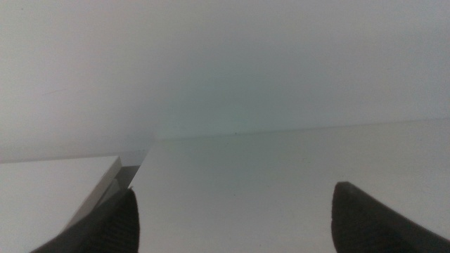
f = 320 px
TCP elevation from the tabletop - 20 cm
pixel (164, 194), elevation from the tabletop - 0 cm
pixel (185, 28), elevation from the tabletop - 22 cm
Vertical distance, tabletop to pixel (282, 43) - 18 cm
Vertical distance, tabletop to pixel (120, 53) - 19 cm
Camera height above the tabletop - 27 cm
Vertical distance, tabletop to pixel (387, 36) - 17 cm
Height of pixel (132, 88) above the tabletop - 12 cm
